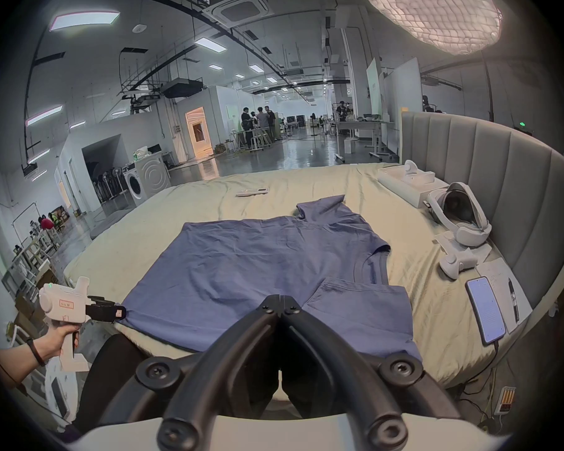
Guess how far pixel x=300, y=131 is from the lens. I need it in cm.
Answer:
About 585.0 centimeters
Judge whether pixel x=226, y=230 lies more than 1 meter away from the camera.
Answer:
No
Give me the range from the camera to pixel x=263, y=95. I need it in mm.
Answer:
About 5654 millimeters
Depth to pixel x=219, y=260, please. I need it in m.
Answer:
About 0.442 meters
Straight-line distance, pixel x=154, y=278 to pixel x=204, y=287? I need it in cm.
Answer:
About 18.9 centimeters
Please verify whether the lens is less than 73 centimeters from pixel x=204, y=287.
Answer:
Yes
